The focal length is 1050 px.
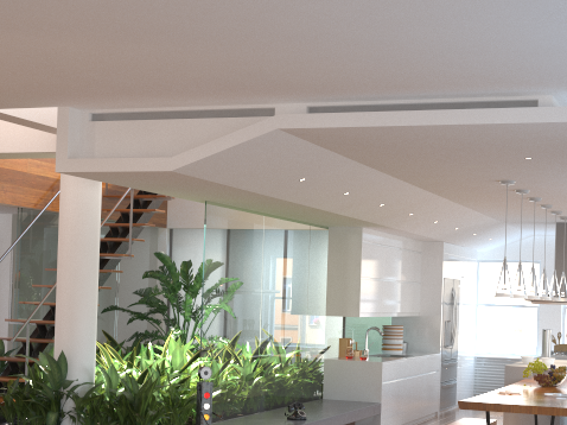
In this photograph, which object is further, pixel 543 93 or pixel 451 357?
pixel 451 357

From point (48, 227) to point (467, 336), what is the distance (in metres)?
6.67

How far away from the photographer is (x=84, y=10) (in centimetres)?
474

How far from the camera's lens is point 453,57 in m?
5.29

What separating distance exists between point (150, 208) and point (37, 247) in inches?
51.1

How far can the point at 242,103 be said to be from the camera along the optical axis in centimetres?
684

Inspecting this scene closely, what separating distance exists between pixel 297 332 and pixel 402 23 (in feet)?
21.2

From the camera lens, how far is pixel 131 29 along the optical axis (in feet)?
16.5

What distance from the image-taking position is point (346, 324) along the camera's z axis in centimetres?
1220

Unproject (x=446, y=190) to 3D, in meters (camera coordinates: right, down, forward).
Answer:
(1.53, -0.21, 9.82)

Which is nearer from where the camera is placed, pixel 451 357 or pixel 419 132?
pixel 419 132

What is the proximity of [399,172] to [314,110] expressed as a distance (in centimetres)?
205

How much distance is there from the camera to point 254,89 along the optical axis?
6351 mm

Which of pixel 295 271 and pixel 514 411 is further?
pixel 295 271

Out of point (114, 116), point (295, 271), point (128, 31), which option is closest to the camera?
point (128, 31)

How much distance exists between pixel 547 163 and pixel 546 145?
88 centimetres

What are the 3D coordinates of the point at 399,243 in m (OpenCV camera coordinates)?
(1.41, 0.38, 12.74)

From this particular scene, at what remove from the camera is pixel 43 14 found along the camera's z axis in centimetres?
486

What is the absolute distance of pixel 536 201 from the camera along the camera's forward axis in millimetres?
10165

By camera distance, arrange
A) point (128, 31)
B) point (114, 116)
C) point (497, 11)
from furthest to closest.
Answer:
1. point (114, 116)
2. point (128, 31)
3. point (497, 11)

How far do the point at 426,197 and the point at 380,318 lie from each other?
3480mm

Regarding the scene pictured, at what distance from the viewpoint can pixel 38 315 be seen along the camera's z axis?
35.5 ft

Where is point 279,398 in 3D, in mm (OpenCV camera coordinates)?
(-42, 1840, 10354)
